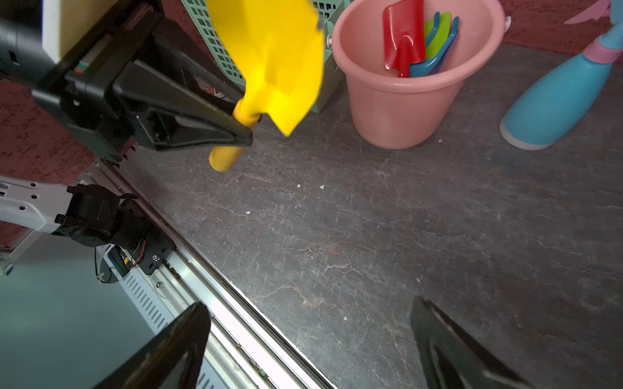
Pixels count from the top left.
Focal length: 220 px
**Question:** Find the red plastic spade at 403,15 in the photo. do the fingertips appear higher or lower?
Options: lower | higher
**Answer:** lower

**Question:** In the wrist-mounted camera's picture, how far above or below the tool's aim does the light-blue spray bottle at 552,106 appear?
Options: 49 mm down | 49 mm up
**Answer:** 49 mm up

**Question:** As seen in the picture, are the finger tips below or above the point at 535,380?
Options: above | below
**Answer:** above

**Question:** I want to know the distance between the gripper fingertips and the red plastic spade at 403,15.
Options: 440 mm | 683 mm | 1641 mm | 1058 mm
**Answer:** 440 mm

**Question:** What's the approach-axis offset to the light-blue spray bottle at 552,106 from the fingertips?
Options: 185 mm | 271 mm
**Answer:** 271 mm

